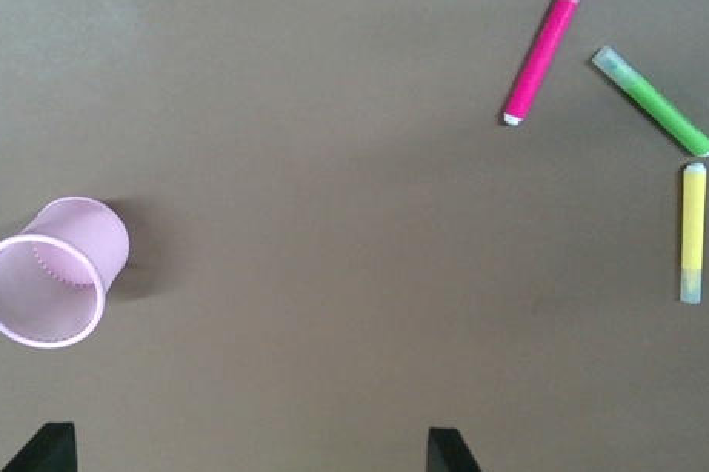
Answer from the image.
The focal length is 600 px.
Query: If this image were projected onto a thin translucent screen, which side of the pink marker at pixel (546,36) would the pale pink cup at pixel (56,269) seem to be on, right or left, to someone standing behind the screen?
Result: right
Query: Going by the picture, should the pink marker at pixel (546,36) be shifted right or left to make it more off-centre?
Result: right
